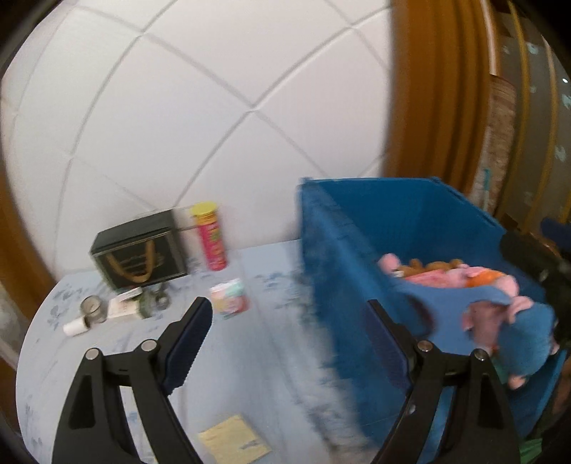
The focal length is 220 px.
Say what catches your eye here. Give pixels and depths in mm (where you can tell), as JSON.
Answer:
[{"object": "blue crate", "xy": [360, 246], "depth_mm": 256}, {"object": "small white roll", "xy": [75, 327]}, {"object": "black box", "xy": [140, 256], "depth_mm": 518}, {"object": "pastel packet", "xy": [230, 298], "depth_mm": 475}, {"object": "table", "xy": [257, 363], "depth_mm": 418}, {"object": "yellow cap", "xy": [205, 209], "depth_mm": 541}]

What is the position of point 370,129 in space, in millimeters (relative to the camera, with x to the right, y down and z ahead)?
(285, -367, 612)

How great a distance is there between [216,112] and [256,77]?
0.142 m

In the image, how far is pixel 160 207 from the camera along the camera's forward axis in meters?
0.604

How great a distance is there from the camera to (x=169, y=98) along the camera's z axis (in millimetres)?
428

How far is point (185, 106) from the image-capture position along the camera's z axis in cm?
45.6

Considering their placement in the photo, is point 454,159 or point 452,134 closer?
point 452,134

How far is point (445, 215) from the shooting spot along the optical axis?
464 millimetres

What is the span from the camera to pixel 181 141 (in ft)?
1.672

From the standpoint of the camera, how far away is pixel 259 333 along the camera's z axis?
48.0 centimetres

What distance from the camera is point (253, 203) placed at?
68.1 cm

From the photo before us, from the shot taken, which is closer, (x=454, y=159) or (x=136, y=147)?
(x=136, y=147)

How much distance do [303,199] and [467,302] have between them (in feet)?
1.095

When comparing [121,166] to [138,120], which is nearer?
[138,120]

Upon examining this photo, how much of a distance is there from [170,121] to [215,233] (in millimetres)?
343

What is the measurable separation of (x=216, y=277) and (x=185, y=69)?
59.9cm

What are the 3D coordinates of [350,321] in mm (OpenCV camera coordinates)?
(87, 105, 263)

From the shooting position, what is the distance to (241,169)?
60.7 centimetres
